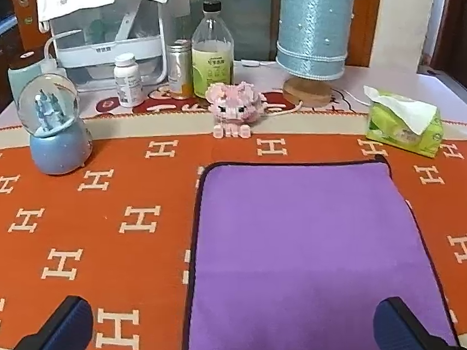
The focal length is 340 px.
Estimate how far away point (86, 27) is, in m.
0.597
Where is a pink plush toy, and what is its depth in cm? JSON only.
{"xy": [238, 104], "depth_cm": 51.2}
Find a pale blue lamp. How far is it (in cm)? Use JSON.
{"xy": [314, 3], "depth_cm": 47.5}
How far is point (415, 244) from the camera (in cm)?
38.0
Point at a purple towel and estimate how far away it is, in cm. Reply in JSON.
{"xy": [300, 249], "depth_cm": 38.1}
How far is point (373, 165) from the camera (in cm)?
48.0
